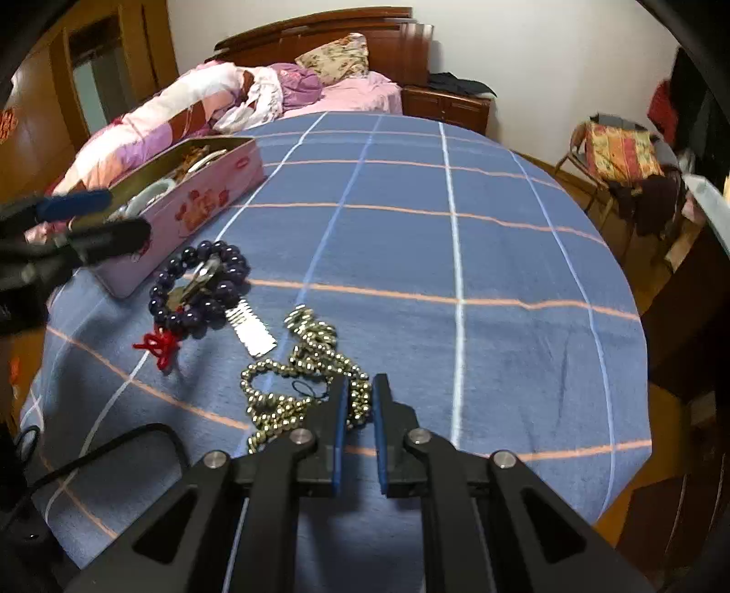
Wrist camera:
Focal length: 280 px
[request] Locate the round table with one point.
[reply] (502,251)
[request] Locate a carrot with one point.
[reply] Not in frame.
[request] What's the camera depth reading for the pink tin box, in m?
[reply] About 0.202m.
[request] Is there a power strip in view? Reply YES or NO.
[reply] NO.
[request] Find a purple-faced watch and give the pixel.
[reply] Not in frame.
